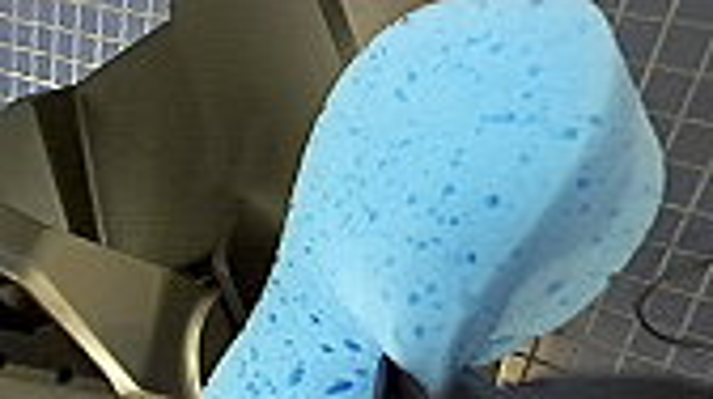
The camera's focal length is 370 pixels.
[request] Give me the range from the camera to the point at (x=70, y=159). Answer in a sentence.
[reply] From the lens, the point at (x=70, y=159) is about 15 in away.
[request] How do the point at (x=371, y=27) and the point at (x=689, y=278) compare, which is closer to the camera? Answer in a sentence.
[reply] From the camera's viewpoint, the closer of the point at (x=371, y=27) and the point at (x=689, y=278) is the point at (x=371, y=27).
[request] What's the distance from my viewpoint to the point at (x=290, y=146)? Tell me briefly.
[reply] The camera depth at the point at (x=290, y=146) is 11 in.
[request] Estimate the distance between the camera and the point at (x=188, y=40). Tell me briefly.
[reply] The camera depth at the point at (x=188, y=40) is 12 in.
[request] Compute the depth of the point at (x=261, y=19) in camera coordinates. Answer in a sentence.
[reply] The range from the camera to the point at (x=261, y=19) is 11 in.
